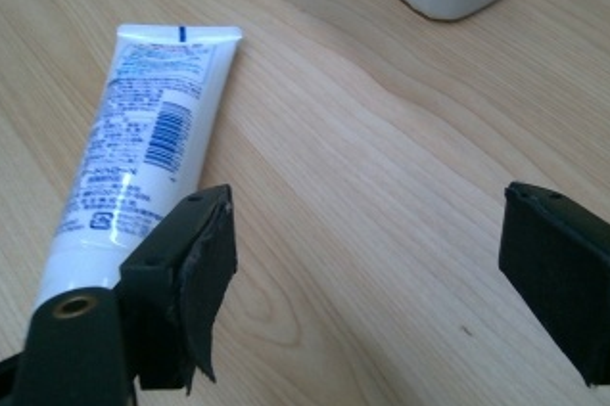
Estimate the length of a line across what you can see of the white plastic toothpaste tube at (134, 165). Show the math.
Actual span ≈ 4.3 cm
Opposite edges: (84, 150), (196, 184)
Span in pixels = √((196 - 84)² + (184 - 150)²) = 117 px
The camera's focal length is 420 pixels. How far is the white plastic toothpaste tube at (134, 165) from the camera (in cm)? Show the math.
Depth = focal length · actual span / span in pixels = 420 · 4.3 / 117 = 15.4 cm
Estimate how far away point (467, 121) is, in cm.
19.8
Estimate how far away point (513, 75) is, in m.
0.212
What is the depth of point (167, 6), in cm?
23.0
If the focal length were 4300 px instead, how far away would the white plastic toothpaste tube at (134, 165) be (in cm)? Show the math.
Depth = focal length · actual span / span in pixels = 4300 · 4.3 / 117 = 158.0 cm
